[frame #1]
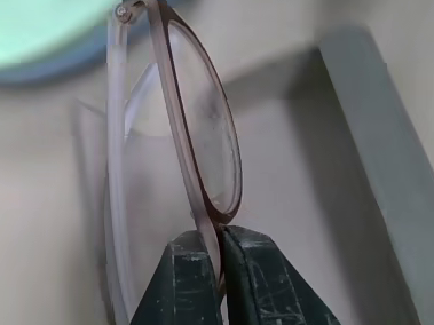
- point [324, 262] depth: 0.15 m.
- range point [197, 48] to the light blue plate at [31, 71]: 0.11 m.
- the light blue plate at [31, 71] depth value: 0.21 m.
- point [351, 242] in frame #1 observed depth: 0.15 m.
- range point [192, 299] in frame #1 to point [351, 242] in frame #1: 0.09 m.
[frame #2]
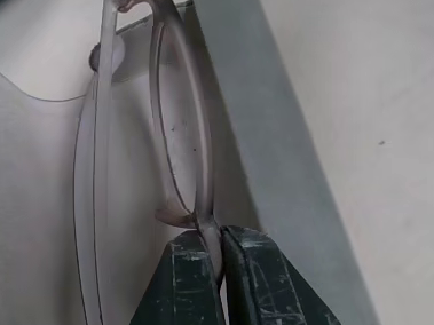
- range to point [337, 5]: 0.16 m.
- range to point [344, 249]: 0.12 m.
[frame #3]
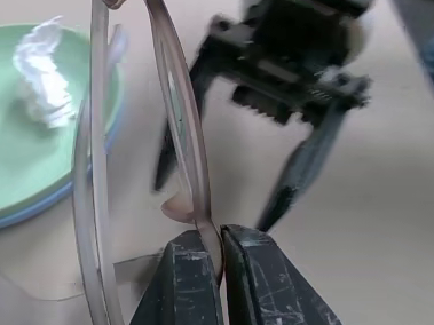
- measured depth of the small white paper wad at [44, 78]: 0.29 m.
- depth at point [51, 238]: 0.26 m.
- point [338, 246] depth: 0.27 m.
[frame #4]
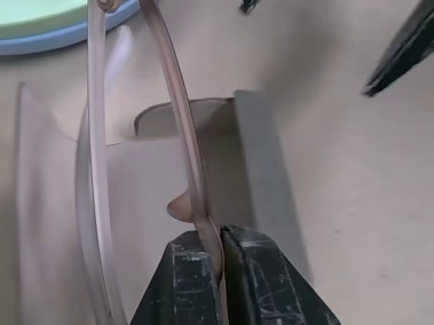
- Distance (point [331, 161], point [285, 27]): 0.08 m.
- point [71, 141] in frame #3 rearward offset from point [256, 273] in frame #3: 0.22 m.
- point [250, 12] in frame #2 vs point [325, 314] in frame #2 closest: Point [325, 314] in frame #2.
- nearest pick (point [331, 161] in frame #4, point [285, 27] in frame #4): Point [331, 161] in frame #4.
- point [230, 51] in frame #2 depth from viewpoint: 0.13 m.
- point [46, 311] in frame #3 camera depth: 0.23 m.
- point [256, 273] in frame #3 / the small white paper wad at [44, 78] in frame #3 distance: 0.25 m.
